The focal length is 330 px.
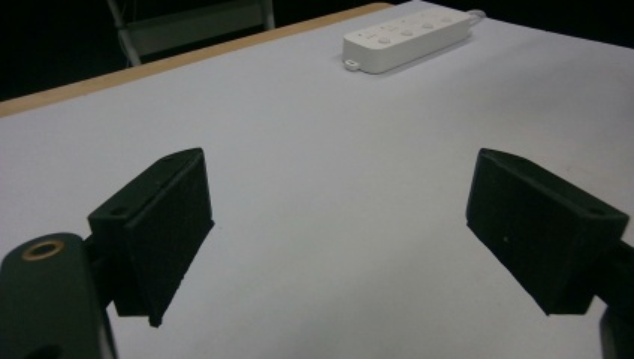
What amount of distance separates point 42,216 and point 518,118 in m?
0.426

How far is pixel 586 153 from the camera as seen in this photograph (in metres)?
0.277

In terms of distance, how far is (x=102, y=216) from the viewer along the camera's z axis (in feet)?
0.216

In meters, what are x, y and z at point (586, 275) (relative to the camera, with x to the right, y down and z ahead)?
(0.056, 0.020, 0.066)

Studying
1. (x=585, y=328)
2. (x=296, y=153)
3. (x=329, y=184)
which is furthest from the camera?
(x=296, y=153)

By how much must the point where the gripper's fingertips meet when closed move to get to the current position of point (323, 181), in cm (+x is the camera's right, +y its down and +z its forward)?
(-0.5, 0.0, 15.2)

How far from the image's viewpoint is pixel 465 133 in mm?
306

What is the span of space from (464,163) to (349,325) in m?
0.172

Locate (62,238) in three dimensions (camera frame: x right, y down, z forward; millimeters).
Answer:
(-54, 12, 68)

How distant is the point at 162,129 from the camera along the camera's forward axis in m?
0.331

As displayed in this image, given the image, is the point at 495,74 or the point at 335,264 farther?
the point at 495,74

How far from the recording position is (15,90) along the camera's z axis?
4.333ft

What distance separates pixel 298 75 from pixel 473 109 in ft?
0.689

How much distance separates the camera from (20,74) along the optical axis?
1.303m

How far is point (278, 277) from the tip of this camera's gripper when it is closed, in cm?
11.1

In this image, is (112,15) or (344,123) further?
(112,15)

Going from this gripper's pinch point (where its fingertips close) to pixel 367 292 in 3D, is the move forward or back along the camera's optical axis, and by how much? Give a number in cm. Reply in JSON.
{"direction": "forward", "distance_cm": 7.9}

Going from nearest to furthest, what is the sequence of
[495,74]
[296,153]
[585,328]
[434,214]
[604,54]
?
[585,328], [434,214], [296,153], [495,74], [604,54]

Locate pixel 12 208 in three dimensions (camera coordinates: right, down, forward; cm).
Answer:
(-23.9, 2.3, 25.3)

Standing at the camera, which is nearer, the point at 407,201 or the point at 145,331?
the point at 145,331

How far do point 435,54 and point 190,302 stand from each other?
0.428m

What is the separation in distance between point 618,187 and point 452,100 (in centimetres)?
16.3

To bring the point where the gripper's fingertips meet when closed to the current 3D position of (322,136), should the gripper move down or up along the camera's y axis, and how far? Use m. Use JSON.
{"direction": "up", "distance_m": 0.043}

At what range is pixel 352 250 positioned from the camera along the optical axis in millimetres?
213

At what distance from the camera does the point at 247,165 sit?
28.3 cm

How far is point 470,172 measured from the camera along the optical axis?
26.5 cm

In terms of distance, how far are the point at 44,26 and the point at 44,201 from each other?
1.465 meters
